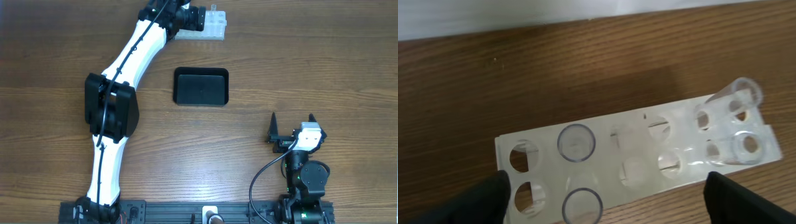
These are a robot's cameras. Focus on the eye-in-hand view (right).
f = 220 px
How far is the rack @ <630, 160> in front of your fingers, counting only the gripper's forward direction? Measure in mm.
approx. 37 millimetres
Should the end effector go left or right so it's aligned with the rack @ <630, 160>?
right
